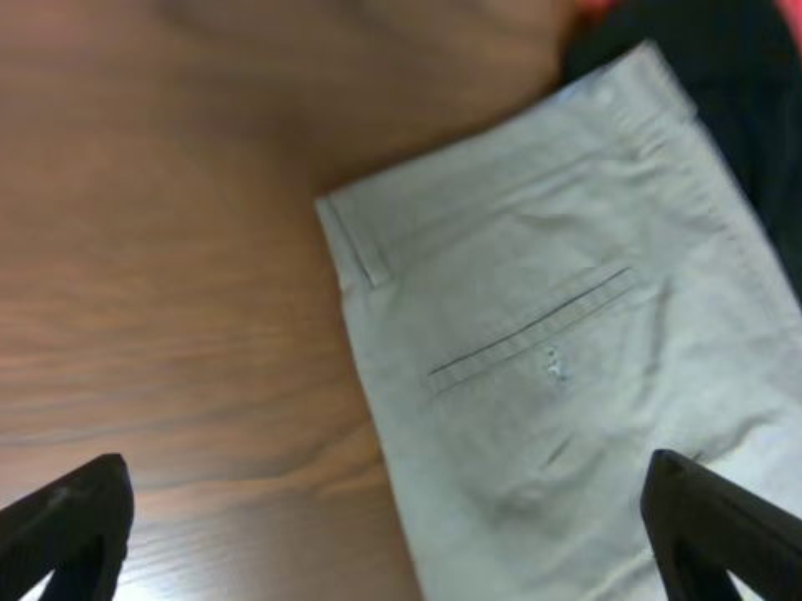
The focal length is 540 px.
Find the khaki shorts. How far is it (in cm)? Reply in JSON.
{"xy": [578, 326], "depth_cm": 29.1}
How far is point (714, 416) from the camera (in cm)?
30.5
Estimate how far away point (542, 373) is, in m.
0.289
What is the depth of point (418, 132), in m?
0.300
